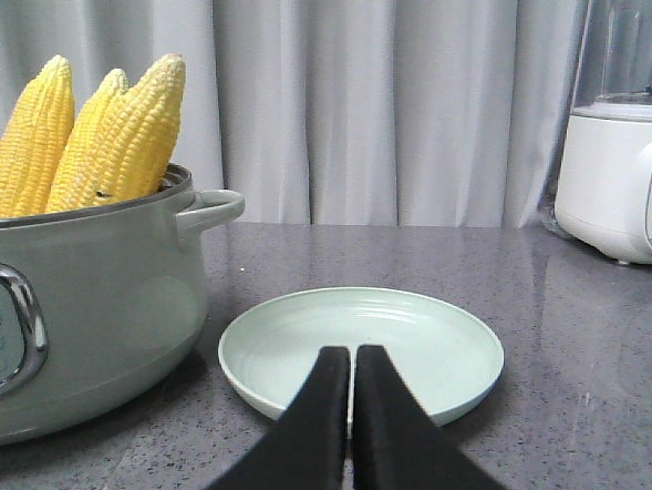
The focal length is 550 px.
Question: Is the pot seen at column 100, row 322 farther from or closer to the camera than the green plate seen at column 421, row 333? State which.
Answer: closer

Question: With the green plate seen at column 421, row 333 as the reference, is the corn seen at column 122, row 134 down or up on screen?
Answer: up

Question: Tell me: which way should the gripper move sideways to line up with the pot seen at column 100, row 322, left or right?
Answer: left

